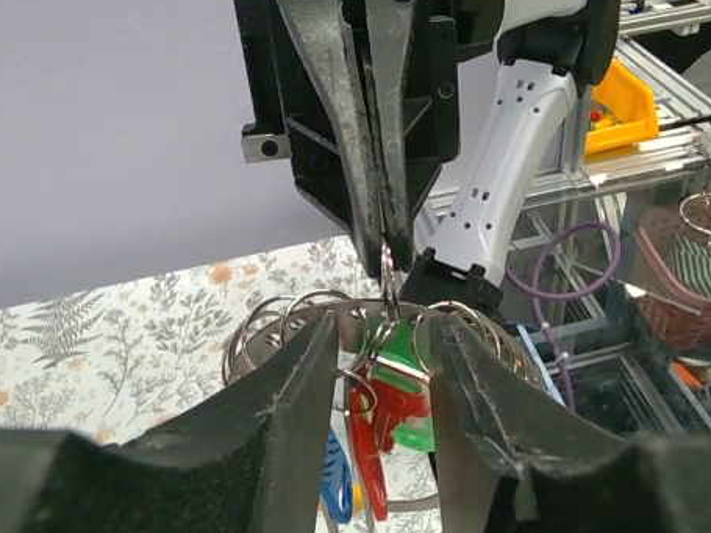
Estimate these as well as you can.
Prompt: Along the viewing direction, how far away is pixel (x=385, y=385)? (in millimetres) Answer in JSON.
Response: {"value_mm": 163}

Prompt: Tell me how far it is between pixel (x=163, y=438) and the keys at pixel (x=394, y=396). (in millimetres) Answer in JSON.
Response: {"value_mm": 97}

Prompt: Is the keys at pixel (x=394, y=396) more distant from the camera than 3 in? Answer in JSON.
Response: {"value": true}

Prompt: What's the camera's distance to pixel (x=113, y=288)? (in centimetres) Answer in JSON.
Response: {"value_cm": 79.3}

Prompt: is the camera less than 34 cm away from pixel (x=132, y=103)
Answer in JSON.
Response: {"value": false}

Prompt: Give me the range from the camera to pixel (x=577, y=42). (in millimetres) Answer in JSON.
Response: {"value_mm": 485}

